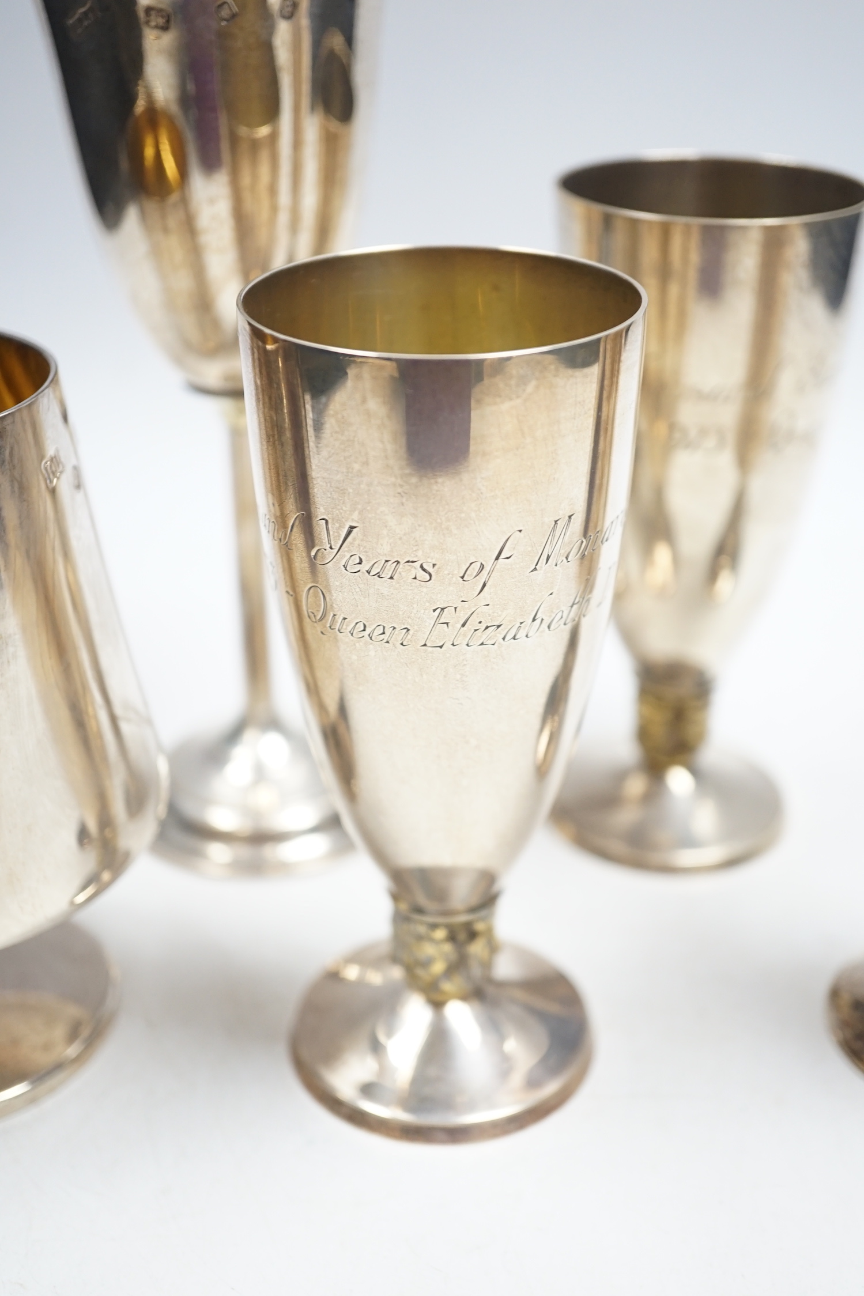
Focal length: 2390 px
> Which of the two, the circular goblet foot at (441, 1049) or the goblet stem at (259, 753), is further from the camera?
goblet stem
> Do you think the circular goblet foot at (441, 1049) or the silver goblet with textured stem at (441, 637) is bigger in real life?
silver goblet with textured stem
